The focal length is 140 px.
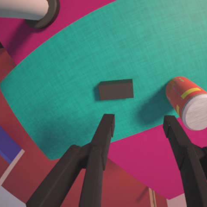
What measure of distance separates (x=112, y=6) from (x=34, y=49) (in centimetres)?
20.7

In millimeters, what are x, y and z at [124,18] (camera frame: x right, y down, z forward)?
(36, -173, 250)

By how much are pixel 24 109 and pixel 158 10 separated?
0.425m

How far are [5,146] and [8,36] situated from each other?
192.0cm

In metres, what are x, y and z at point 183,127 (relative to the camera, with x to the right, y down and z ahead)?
(0.206, 0.064, 0.327)

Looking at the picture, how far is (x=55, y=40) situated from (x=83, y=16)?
0.083 metres

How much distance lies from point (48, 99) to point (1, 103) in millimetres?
1723

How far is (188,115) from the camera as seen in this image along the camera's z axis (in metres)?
0.185

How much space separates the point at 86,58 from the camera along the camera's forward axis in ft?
0.979

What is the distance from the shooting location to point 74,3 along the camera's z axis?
0.252 metres

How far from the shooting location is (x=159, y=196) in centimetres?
187.6

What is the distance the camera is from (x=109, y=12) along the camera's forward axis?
251 millimetres

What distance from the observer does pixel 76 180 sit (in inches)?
75.98

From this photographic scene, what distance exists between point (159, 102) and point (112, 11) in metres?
0.227

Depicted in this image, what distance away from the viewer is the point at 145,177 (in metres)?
0.426

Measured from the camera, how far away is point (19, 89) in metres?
0.359

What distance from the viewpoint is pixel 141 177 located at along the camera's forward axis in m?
0.426

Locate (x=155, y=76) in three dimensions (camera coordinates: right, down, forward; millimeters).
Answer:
(111, -59, 289)
